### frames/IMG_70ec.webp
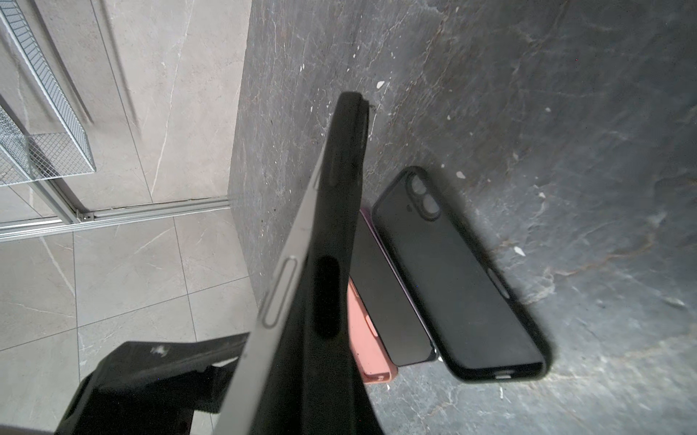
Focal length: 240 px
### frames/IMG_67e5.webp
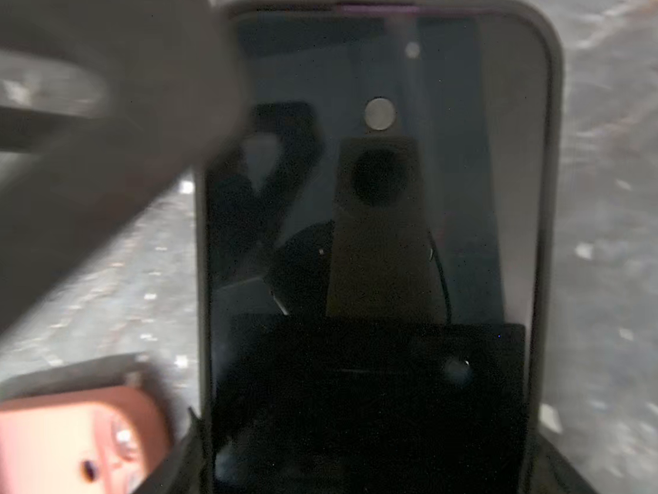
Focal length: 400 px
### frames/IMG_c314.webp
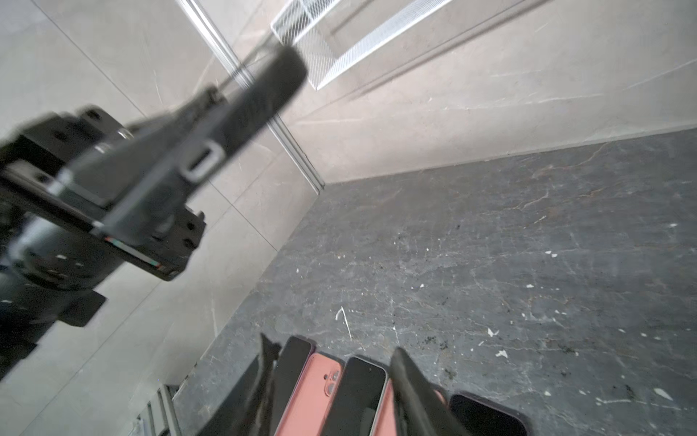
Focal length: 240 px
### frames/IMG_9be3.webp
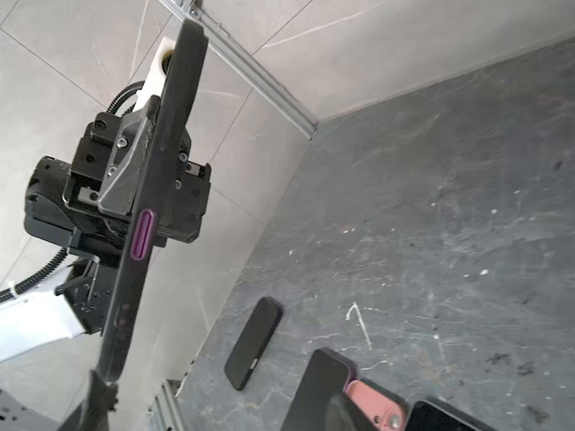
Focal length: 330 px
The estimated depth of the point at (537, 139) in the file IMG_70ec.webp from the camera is 13 centimetres.
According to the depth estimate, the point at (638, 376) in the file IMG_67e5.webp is 9 centimetres from the camera.
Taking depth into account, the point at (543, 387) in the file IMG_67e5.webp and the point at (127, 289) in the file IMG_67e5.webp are 12 centimetres apart.
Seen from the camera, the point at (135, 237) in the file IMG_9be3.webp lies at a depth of 11 centimetres.
